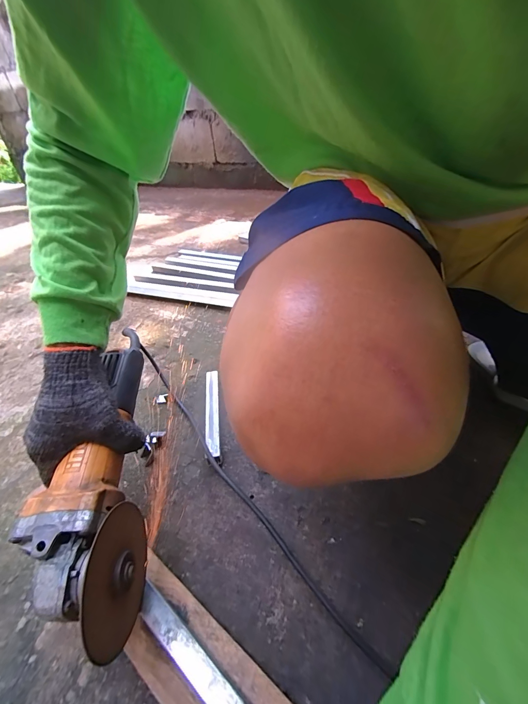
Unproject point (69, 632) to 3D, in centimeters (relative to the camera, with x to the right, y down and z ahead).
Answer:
(-18.5, 26.7, 28.7)

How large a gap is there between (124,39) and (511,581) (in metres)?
0.389

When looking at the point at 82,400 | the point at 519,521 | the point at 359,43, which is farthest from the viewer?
the point at 82,400

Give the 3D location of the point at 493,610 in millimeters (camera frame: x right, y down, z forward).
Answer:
(89, 101, 118)

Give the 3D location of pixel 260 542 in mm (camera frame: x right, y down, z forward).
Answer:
(-4, 209, 331)

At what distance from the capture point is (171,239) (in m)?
1.145

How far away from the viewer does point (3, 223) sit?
1.577m

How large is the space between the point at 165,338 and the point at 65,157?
389mm

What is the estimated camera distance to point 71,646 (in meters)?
0.279

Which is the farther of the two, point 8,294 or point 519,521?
point 8,294

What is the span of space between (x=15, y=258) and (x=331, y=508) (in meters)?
1.383

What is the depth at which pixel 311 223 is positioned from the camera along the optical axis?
0.545 feet

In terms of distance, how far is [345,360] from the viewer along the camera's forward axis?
103mm

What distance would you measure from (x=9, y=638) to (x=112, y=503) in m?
0.178

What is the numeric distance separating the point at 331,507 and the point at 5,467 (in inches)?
18.14

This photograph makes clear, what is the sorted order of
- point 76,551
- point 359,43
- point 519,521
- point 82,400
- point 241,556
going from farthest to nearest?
1. point 241,556
2. point 82,400
3. point 76,551
4. point 359,43
5. point 519,521

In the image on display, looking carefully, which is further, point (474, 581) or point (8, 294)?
point (8, 294)

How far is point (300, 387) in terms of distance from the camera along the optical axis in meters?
0.108

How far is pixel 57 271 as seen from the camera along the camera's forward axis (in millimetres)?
291

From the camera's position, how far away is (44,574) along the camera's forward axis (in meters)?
0.225

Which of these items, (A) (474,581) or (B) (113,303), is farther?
(B) (113,303)

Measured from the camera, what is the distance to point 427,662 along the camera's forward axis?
0.142 metres

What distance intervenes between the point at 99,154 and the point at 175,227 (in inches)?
40.16
